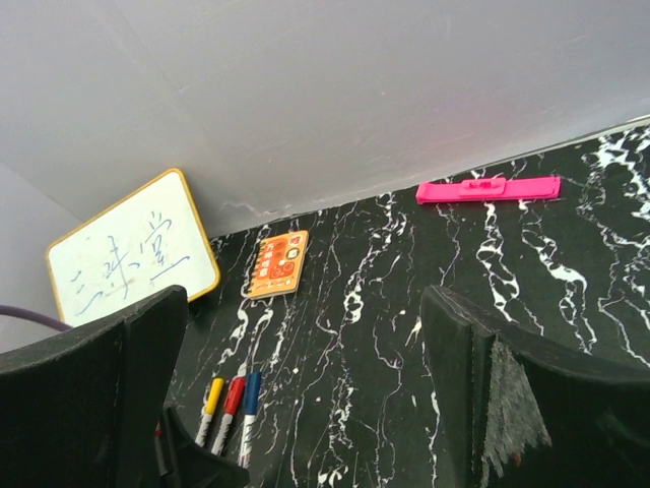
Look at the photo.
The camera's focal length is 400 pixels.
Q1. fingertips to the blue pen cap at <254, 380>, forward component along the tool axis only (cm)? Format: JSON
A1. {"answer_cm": 9.4}

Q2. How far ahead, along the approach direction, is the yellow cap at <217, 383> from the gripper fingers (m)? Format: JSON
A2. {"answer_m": 0.100}

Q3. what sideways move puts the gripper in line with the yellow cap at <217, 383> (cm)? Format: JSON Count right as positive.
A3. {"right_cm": -12.0}

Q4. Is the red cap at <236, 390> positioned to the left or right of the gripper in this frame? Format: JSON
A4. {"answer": "left"}

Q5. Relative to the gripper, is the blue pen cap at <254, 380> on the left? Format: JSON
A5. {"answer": true}

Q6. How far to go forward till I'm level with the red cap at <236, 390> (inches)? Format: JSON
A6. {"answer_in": 3.3}

